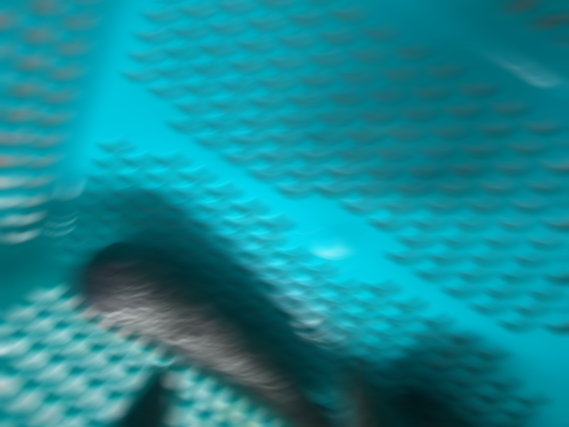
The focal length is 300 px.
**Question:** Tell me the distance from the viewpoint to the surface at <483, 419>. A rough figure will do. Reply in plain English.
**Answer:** The surface at <483, 419> appears at a camera distance of 17 cm.

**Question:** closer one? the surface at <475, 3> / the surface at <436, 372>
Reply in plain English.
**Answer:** Of the surface at <436, 372> and the surface at <475, 3>, the one nearer the lens is the surface at <475, 3>.

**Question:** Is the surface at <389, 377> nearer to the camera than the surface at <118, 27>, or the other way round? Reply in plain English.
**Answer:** Between the surface at <118, 27> and the surface at <389, 377>, the lens is nearest to the surface at <118, 27>.

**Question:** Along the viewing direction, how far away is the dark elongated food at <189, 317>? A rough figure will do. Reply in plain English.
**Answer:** The estimated depth of the dark elongated food at <189, 317> from the camera is 14 cm.

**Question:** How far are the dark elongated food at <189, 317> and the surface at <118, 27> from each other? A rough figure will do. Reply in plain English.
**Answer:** The 3D distance between the dark elongated food at <189, 317> and the surface at <118, 27> comes to 13 cm.

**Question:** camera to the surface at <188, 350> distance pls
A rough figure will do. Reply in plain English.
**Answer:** The scene depth at the surface at <188, 350> is 14 cm.

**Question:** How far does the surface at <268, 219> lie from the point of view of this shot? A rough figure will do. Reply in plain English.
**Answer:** The depth of the surface at <268, 219> is 15 cm.

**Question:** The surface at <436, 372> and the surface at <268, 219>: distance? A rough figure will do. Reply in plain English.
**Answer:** The 3D distance between the surface at <436, 372> and the surface at <268, 219> comes to 11 cm.

